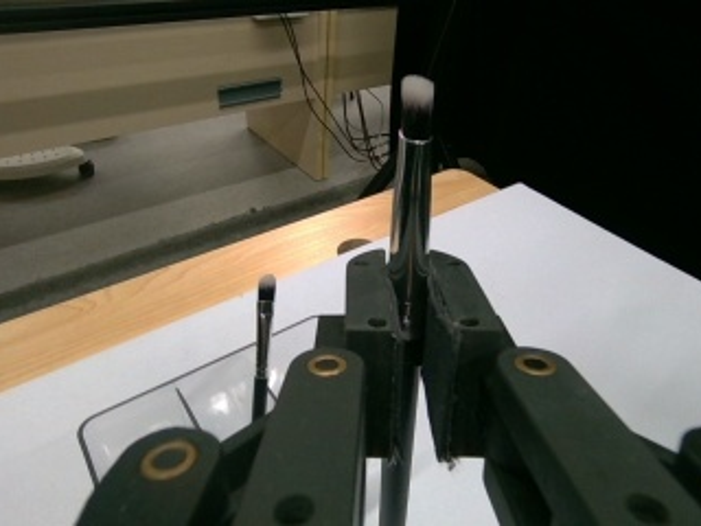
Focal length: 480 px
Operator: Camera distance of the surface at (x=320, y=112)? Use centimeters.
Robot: 166.8 centimeters
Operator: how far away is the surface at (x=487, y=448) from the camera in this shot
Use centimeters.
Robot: 7.7 centimeters
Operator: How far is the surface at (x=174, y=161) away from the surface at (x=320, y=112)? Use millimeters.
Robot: 631 millimeters
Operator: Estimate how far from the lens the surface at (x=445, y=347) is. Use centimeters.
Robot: 8.0 centimeters
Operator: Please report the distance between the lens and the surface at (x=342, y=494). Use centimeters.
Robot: 4.8 centimeters
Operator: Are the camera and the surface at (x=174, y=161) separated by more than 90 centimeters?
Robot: Yes
